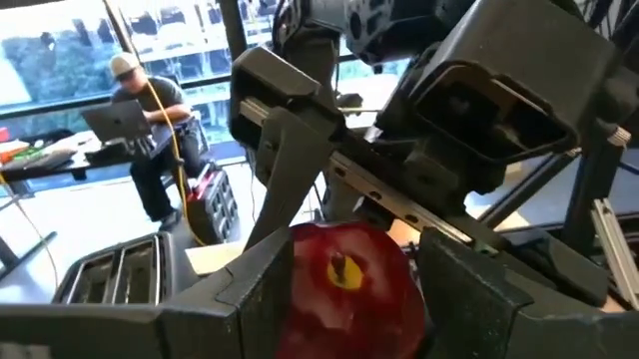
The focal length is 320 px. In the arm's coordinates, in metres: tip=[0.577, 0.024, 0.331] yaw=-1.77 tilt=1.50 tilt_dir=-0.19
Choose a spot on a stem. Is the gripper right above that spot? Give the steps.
Stem: pixel (339, 266)
Going straight down, the gripper lands at: (353, 249)
Gap right in the image: about -0.005 m
Gap up in the image: about -0.007 m
Image right, in the arm's axes = (cos(yaw), sin(yaw)) = (cos(-1.77), sin(-1.77)) = (-0.198, -0.980)
Image up, in the arm's axes = (-sin(yaw), cos(yaw)) = (0.980, -0.198)
Move = gap right * image right + gap up * image up = -0.005 * (-0.198, -0.980) + (-0.007) * (0.980, -0.198) = (-0.006, 0.006) m
Target = tip + move = (0.577, 0.024) + (-0.006, 0.006) = (0.571, 0.030) m
Distance to move = sqrt((-0.006)^2 + 0.006^2) = 0.008 m
Lined up (within 0.02 m)? 0.008 < 0.02, so yes
